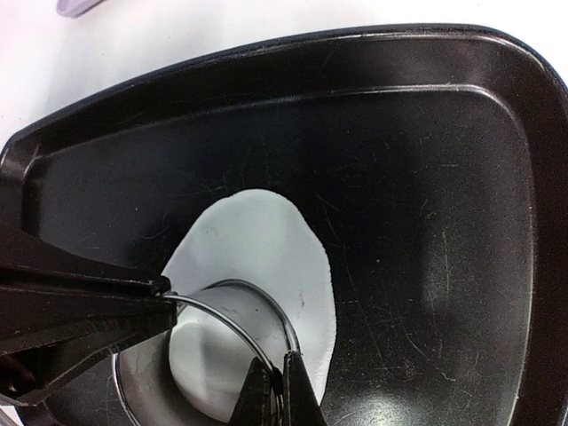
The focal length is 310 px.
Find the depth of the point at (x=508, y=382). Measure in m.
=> Close to 0.104 m.
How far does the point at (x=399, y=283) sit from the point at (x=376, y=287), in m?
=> Roughly 0.011 m.
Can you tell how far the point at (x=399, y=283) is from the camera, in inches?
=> Maybe 4.9 in.
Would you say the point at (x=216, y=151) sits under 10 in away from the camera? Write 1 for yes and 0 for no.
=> 1
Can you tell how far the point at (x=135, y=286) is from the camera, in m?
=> Looks like 0.095 m.
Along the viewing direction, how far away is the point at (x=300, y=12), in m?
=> 0.140 m.
